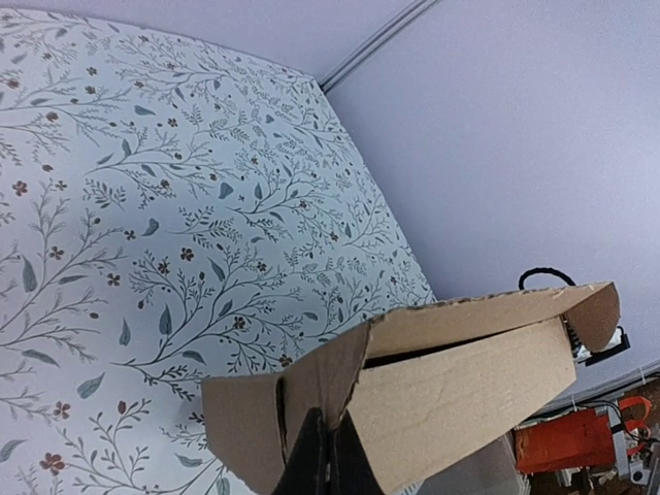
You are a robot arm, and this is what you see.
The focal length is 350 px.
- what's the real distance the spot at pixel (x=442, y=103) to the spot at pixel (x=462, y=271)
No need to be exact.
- From the spot at pixel (x=442, y=103) to the spot at pixel (x=462, y=271) it is 0.40 m.
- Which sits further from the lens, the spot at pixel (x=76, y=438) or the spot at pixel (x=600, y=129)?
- Of the spot at pixel (x=600, y=129) and the spot at pixel (x=76, y=438), the more remote from the camera is the spot at pixel (x=600, y=129).
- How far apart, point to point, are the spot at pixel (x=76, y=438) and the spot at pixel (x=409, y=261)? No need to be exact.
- The real-world distance between the spot at pixel (x=76, y=438) and the spot at pixel (x=409, y=261) is approximately 0.68 m.
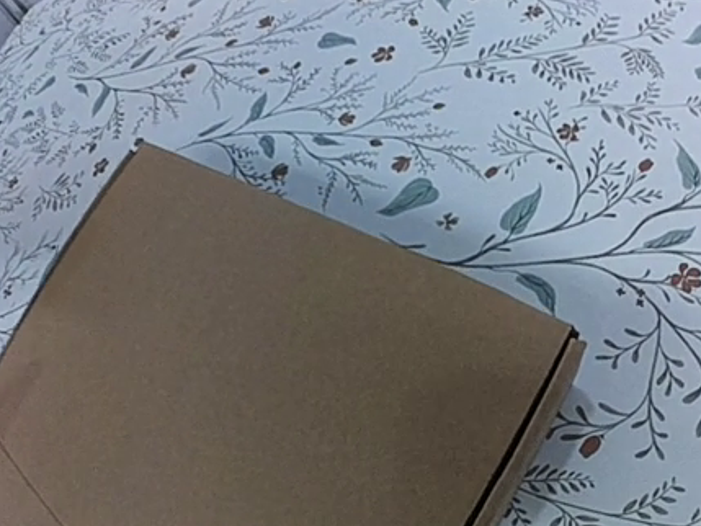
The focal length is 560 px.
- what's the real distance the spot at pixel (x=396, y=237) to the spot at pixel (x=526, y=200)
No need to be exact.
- From the spot at pixel (x=396, y=237) to the spot at pixel (x=526, y=200) it is 0.07 m.
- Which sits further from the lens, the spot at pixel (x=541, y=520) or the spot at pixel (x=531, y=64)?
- Of the spot at pixel (x=531, y=64) and the spot at pixel (x=541, y=520), the more remote from the camera is the spot at pixel (x=531, y=64).
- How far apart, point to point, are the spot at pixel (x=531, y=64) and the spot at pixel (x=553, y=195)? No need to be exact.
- The real-world distance between the spot at pixel (x=531, y=64) and the spot at pixel (x=553, y=195) is approximately 0.10 m.
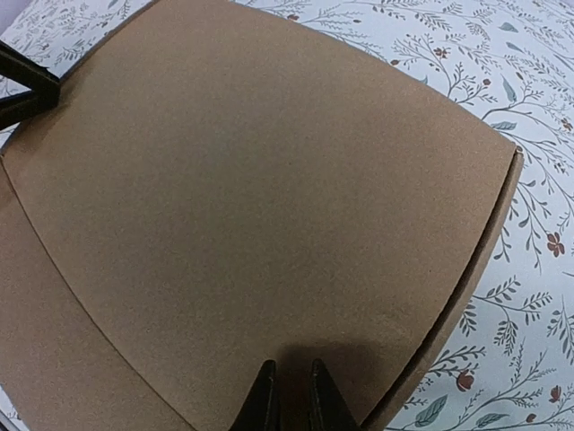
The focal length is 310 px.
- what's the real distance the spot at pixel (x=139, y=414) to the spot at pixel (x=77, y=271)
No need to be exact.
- From the spot at pixel (x=139, y=414) to the spot at pixel (x=77, y=271) it is 0.07 m.
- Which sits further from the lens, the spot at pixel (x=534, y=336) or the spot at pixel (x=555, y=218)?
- Of the spot at pixel (x=555, y=218) and the spot at pixel (x=534, y=336), the more remote from the camera is the spot at pixel (x=555, y=218).
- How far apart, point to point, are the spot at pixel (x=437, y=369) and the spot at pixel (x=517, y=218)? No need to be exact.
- The real-world distance between the spot at pixel (x=437, y=369) and the spot at pixel (x=517, y=218) is approximately 0.11 m.
